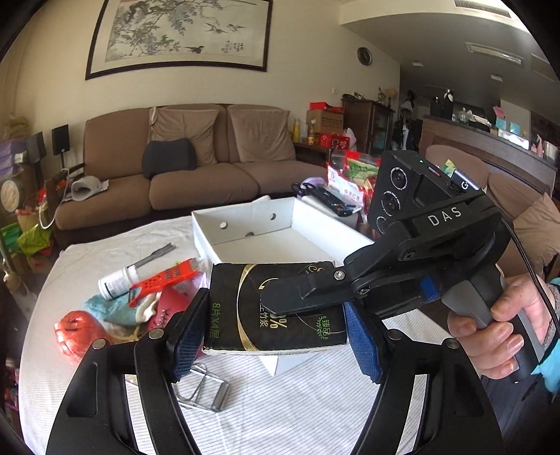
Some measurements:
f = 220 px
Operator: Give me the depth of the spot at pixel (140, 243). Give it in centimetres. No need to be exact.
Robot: 53 centimeters
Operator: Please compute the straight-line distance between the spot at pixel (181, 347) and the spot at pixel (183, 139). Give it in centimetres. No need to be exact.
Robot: 151 centimeters
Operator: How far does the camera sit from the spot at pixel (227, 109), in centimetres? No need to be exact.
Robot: 152 centimeters
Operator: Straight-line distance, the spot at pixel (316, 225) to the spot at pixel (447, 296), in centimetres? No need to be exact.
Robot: 48 centimeters
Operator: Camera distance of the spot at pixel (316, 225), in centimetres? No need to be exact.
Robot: 57 centimeters
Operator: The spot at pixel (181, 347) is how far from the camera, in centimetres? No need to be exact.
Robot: 7 centimeters
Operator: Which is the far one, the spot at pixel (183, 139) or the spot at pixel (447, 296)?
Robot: the spot at pixel (183, 139)
